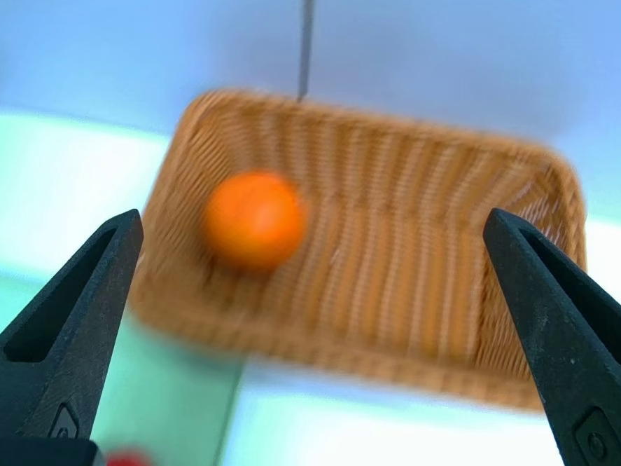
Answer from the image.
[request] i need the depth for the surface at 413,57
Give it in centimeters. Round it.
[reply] 31 cm, roughly.
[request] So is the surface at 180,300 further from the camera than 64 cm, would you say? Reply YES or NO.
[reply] NO
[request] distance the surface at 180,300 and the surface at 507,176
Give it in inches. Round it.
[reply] About 10 in, straight-line.
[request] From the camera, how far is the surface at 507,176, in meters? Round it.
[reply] Depth: 0.37 m.
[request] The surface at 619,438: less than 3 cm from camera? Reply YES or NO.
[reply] NO
